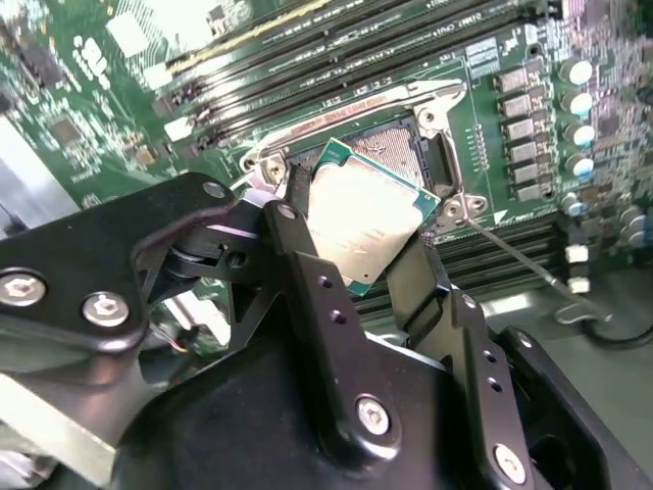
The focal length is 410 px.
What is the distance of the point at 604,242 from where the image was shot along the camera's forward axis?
20.1 cm

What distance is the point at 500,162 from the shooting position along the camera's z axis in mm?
181

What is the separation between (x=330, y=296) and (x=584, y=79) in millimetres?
140

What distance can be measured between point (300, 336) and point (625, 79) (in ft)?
0.560

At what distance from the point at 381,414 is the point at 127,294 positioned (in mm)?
45

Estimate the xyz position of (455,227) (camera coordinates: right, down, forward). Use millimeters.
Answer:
(64, -8, 199)

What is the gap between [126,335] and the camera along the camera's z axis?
0.059m

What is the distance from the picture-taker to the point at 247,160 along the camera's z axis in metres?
0.188

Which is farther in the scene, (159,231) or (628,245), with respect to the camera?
(628,245)

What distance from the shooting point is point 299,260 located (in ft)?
0.288

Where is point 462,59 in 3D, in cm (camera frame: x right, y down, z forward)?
(5.4, -7.2, 15.7)

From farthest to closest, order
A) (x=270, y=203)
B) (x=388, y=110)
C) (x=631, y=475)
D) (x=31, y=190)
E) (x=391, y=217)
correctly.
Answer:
(x=31, y=190) → (x=388, y=110) → (x=391, y=217) → (x=270, y=203) → (x=631, y=475)

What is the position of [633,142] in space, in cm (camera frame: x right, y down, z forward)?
(13.3, -4.3, 17.2)

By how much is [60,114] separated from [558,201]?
9.18 inches

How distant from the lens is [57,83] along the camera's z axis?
0.172m

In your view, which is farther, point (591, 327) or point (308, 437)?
point (591, 327)

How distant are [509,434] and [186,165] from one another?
0.557ft

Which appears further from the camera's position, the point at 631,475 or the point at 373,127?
the point at 373,127

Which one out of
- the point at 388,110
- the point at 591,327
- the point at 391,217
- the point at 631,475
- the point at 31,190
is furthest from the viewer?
the point at 31,190

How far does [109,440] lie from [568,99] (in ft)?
0.602

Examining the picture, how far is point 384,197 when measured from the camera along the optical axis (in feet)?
0.465

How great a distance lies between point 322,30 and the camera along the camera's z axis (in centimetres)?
15.3

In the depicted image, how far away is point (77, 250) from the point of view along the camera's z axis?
0.068 metres
